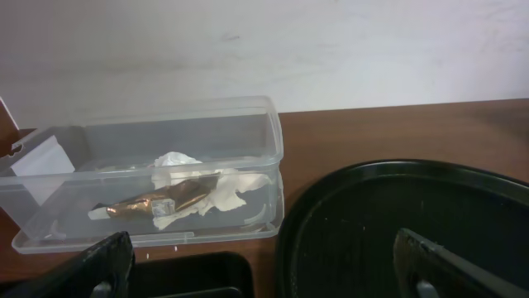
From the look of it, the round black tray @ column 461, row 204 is 13.4 inches from the camera.
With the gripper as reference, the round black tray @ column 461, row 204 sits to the right.
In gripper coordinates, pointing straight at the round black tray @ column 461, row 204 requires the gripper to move down.
